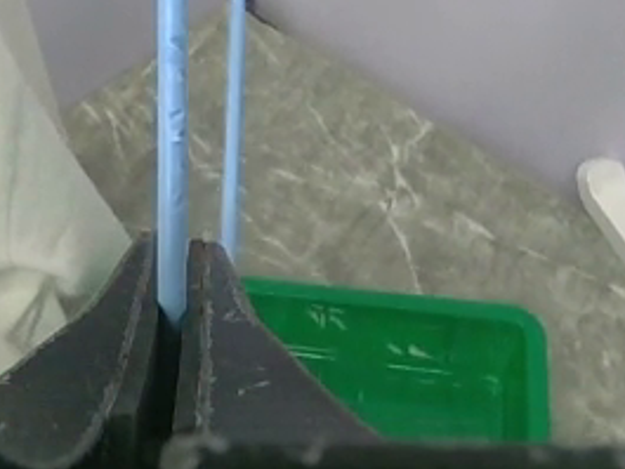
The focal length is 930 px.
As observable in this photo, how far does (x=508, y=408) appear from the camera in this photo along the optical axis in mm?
539

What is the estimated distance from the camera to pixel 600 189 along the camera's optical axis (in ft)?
2.096

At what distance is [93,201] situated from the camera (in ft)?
1.587

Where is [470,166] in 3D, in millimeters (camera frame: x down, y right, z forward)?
(-50, 113, 678)

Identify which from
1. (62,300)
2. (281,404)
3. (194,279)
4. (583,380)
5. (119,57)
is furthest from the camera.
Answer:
(119,57)

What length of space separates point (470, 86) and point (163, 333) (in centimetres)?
61.8

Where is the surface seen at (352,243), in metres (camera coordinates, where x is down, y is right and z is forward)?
(0.006, 0.026, 0.637)

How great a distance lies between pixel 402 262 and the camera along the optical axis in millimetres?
628

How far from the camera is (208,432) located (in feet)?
0.112

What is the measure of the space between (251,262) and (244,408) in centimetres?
54.6

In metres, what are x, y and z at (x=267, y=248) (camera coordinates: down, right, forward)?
(0.009, -0.031, 0.633)

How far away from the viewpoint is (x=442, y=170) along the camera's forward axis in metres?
0.676

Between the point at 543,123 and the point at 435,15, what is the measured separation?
0.110m

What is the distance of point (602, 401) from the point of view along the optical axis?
0.571 metres

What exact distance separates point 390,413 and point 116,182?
0.847ft

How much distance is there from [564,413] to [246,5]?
448 mm

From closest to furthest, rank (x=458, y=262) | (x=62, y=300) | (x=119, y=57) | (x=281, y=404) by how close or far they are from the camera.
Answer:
(x=281, y=404) → (x=62, y=300) → (x=458, y=262) → (x=119, y=57)

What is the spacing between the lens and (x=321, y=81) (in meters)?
0.729

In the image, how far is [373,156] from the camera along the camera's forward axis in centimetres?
68.3

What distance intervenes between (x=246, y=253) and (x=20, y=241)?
210 mm

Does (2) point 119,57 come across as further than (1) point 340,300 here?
Yes

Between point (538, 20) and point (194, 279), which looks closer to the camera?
point (194, 279)

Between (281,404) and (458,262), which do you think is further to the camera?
(458,262)
